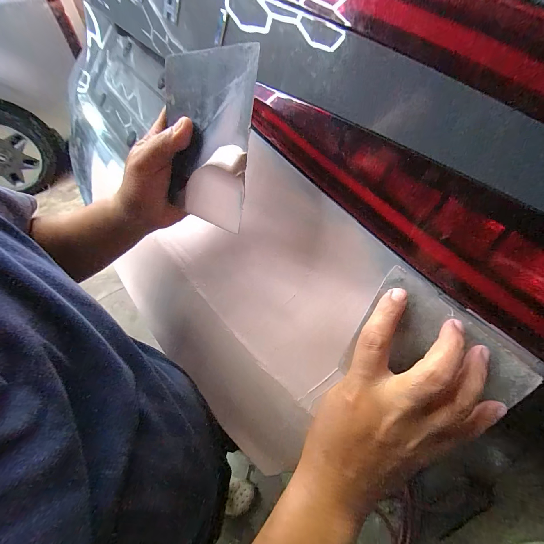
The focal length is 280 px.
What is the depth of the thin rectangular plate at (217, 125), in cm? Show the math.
Edge pixels: (246, 42), (226, 230)
Real size ≈ 16.9 cm
Size in the image = √((246 - 226)² + (230 - 42)²) = 189 px
Depth = focal length × real size / size in the image = 280 × 16.9 / 189 = 25.0 cm
